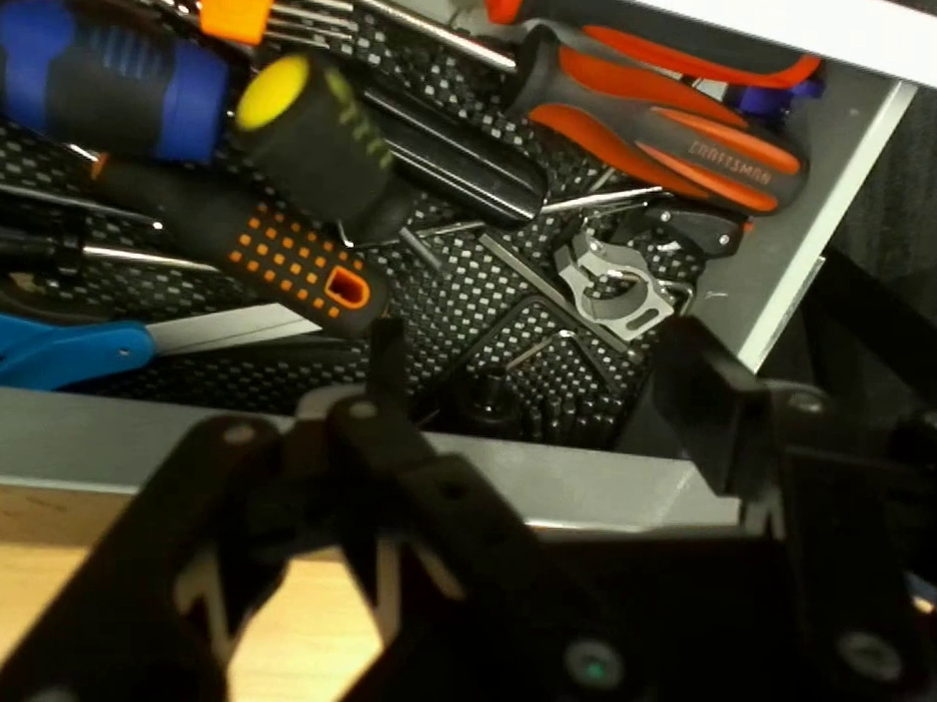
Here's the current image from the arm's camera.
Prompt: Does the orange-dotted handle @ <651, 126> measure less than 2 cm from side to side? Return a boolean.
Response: False

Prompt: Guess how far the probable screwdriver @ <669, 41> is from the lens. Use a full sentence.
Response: The probable screwdriver @ <669, 41> appears at a camera distance of 21.3 cm.

